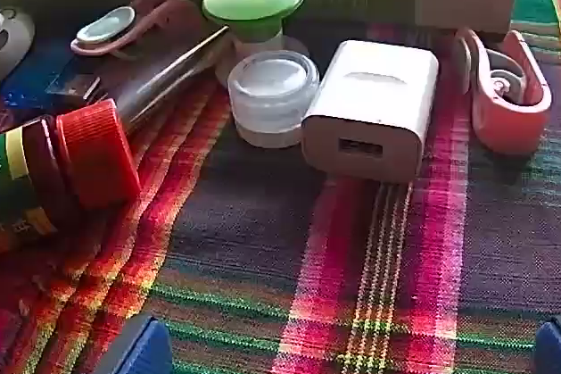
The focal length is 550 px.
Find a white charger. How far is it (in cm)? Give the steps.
Position in the image: (372, 111)
Opposite edges: (312, 102), (429, 120)
Size in the image = √((429 − 312)² + (120 − 102)²) = 118 px
True size ≈ 3.2 cm
Depth = focal length × true size ÷ size in the image = 550 × 3.2 ÷ 118 = 14.9 cm
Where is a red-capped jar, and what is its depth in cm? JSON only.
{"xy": [30, 170], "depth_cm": 12.3}
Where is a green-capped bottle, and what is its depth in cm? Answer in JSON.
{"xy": [254, 1], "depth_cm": 16.7}
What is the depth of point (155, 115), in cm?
17.6
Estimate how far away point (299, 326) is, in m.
0.125
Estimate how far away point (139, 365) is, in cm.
9.7
